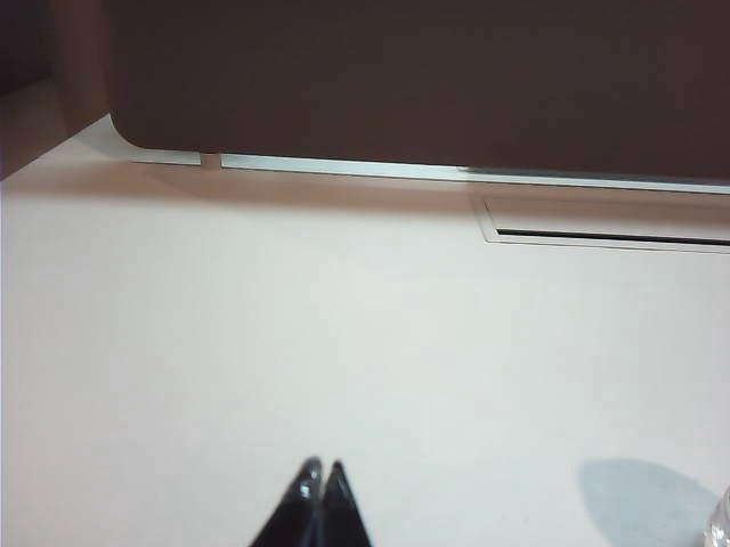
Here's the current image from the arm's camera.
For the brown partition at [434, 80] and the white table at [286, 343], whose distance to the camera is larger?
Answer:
brown partition
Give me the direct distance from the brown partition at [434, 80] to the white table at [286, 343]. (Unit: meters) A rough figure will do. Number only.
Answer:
0.34
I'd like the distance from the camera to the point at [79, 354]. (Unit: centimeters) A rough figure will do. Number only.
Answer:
33
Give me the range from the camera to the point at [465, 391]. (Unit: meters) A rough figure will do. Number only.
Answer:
0.32
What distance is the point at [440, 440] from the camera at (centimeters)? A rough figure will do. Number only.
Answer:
29
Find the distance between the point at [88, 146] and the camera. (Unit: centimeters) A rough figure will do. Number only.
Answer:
66
